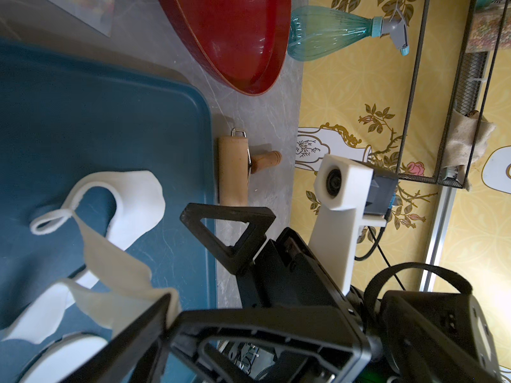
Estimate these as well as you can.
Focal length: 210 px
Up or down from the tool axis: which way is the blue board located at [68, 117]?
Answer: up
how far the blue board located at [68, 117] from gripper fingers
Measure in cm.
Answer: approx. 17.5cm
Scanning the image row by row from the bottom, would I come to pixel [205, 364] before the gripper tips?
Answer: yes
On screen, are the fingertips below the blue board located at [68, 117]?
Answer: yes
